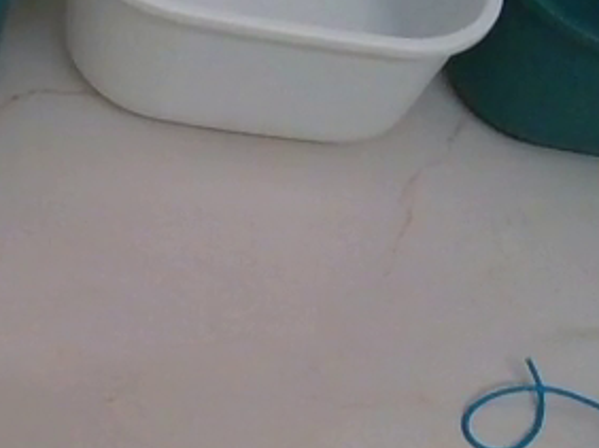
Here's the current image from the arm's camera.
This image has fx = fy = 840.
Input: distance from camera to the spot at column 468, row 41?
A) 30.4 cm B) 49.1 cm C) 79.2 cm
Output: A
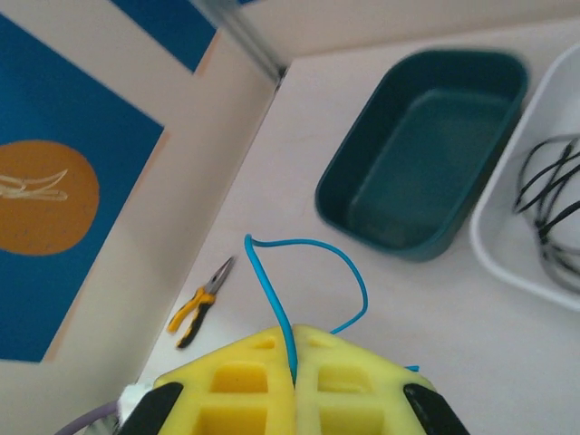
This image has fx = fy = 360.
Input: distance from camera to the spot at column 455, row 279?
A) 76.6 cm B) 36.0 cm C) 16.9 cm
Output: B
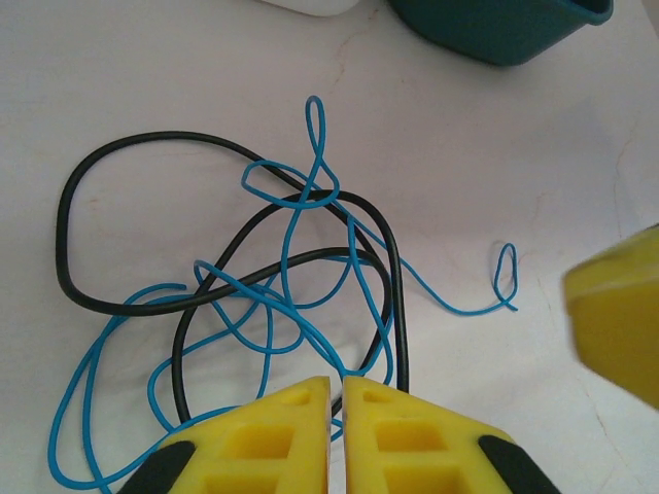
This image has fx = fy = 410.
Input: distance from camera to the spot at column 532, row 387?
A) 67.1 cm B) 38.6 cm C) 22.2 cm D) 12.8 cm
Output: C
